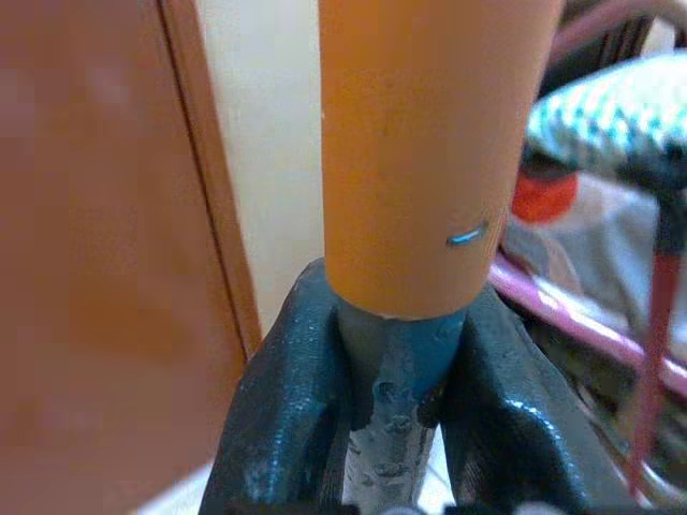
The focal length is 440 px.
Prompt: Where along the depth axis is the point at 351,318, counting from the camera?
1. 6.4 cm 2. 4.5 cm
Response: 1

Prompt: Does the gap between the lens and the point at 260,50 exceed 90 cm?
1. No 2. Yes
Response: 1

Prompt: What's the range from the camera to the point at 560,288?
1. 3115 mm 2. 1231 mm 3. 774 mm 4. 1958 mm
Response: 3

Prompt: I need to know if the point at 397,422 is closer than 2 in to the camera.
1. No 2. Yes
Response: 1

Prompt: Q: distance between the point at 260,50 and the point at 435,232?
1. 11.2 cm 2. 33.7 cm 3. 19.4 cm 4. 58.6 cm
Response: 4

